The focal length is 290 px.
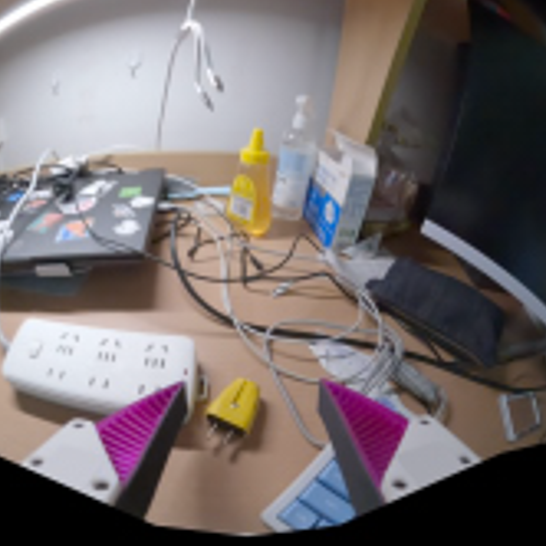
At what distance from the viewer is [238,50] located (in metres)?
0.490

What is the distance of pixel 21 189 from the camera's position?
34.6 centimetres

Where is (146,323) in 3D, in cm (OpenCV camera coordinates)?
(-12.5, 5.1, 26.4)

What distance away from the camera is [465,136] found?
9.06 inches

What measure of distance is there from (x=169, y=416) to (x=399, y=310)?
0.923 ft

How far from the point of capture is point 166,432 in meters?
0.109

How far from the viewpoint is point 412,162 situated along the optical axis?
67.7 cm

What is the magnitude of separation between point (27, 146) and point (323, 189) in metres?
0.747

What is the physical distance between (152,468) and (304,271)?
0.306 meters

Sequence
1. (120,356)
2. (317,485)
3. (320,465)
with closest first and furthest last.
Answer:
(317,485) → (320,465) → (120,356)

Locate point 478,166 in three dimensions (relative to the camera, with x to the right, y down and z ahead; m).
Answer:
(0.228, -0.115, 0.234)

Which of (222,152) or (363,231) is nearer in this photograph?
(363,231)

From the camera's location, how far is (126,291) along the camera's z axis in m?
0.292

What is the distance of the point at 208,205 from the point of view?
46.6 centimetres

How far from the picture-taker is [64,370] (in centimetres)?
17.3

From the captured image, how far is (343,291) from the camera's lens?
1.096ft

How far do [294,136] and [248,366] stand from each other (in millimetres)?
331

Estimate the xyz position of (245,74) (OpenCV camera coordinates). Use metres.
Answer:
(-0.052, -0.446, 0.529)

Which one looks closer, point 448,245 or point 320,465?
point 320,465

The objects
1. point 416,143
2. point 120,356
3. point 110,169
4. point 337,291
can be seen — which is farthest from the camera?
point 110,169

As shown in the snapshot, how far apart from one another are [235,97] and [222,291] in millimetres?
488

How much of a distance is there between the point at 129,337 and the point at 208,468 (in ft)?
0.407

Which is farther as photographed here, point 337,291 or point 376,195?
point 376,195
